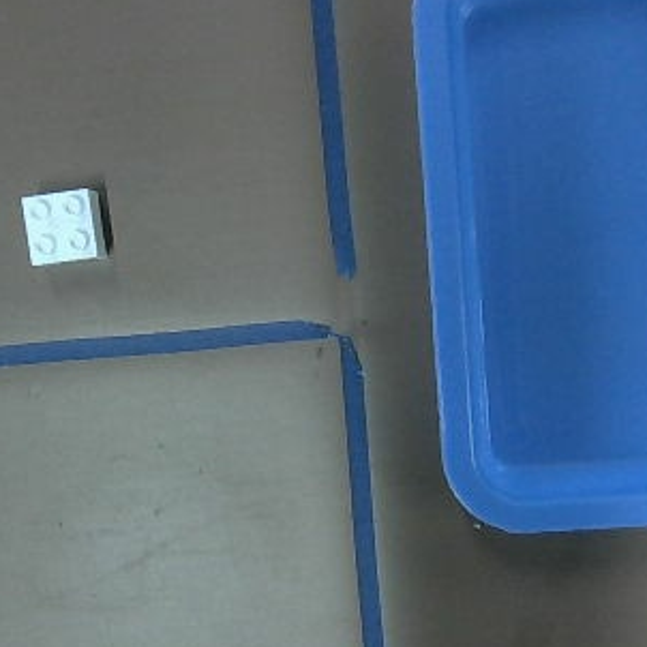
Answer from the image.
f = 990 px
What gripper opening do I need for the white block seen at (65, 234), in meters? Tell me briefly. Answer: Edge to edge, the white block seen at (65, 234) spans 0.035 m.
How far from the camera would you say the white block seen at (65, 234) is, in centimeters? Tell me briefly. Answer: The white block seen at (65, 234) appears at a camera distance of 46.1 cm.
